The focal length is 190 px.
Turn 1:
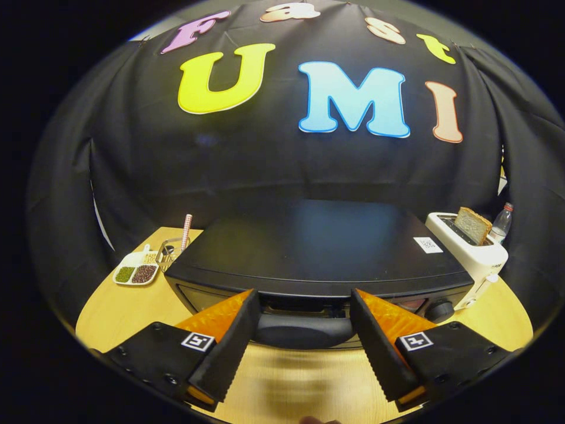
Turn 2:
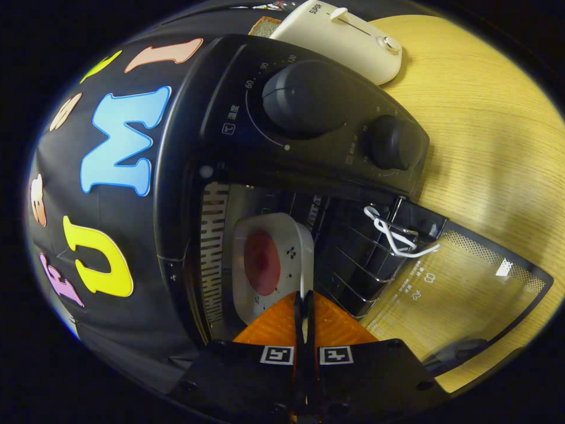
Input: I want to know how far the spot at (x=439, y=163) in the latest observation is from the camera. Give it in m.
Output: 0.111 m
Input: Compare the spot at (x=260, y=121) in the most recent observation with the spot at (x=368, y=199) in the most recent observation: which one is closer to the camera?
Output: The spot at (x=260, y=121) in the most recent observation
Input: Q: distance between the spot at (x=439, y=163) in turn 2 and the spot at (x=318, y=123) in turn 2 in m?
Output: 0.124 m
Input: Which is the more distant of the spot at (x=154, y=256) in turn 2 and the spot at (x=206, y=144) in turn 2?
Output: The spot at (x=154, y=256) in turn 2
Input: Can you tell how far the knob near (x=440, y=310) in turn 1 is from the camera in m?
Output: 0.115 m
